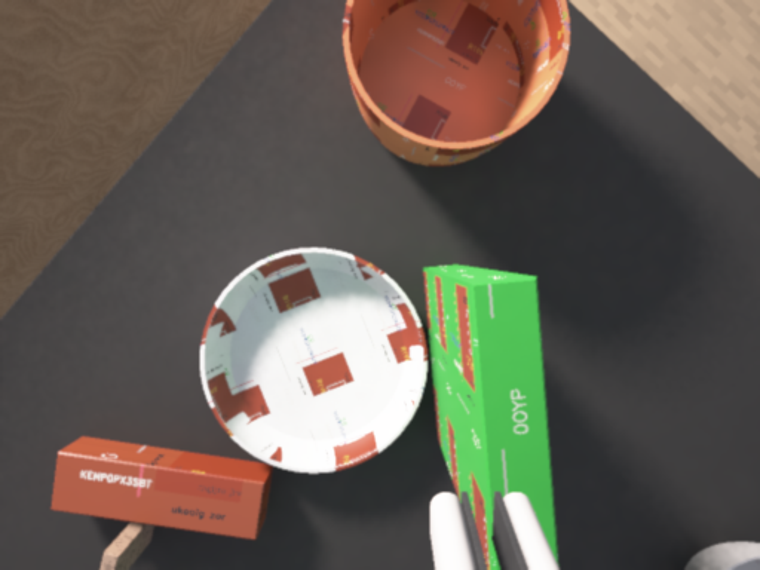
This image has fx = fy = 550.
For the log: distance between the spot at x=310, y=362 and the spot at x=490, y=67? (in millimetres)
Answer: 224
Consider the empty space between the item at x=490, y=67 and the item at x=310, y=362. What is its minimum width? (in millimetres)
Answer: 69
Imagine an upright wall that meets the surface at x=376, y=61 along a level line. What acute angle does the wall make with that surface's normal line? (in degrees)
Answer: 0
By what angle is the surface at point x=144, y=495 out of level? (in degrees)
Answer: 0
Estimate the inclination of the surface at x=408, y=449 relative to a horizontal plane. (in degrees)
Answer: 0
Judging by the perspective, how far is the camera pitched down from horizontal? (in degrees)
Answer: 87
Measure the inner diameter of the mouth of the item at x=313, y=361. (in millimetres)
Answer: 137
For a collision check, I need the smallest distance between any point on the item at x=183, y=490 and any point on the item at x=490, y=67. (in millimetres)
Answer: 221
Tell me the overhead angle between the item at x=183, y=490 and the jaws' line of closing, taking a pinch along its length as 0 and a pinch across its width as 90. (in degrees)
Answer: 9
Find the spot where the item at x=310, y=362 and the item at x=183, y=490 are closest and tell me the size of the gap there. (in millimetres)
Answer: 11
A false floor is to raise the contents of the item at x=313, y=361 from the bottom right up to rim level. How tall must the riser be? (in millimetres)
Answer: 22
